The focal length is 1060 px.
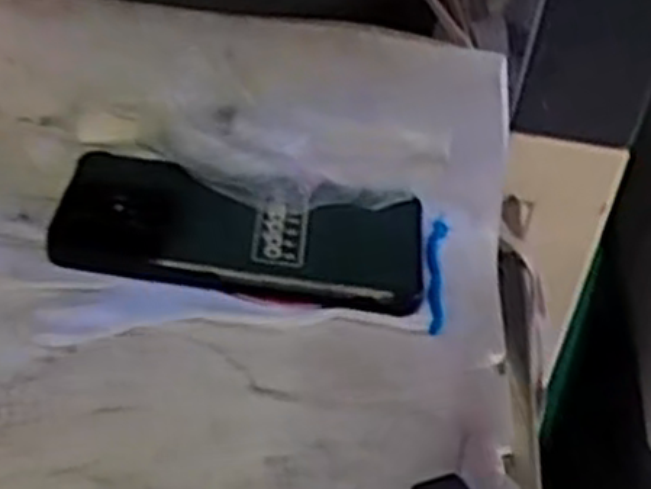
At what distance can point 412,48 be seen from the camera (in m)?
0.505

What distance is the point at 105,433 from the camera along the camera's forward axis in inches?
15.45

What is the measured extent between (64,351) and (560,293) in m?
0.316

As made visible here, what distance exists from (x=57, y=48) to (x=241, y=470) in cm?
25.8

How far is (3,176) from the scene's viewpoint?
1.642 ft

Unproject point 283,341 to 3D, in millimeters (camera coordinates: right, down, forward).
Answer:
(-18, 41, 450)

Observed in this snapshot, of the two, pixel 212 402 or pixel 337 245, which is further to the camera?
pixel 337 245

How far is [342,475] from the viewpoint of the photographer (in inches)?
15.54

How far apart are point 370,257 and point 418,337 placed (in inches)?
1.62

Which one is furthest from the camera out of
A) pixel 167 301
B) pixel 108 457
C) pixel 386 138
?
pixel 386 138

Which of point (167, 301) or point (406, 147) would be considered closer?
point (167, 301)

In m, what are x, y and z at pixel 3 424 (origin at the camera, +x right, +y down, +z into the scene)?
(-0.120, 0.067, 0.387)

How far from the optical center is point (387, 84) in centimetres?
50.8

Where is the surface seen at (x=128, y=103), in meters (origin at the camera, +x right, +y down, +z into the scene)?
(-0.098, -0.070, 0.521)

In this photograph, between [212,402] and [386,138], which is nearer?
[212,402]

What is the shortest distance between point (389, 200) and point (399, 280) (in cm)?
4.7

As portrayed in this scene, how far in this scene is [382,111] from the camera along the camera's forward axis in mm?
506

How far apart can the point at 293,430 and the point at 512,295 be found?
0.576 ft

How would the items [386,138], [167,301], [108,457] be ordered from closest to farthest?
[108,457] → [167,301] → [386,138]

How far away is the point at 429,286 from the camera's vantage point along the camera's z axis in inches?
18.83

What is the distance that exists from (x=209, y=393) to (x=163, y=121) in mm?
140

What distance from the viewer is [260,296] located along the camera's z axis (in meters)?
0.459

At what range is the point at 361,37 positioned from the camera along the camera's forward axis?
20.45 inches
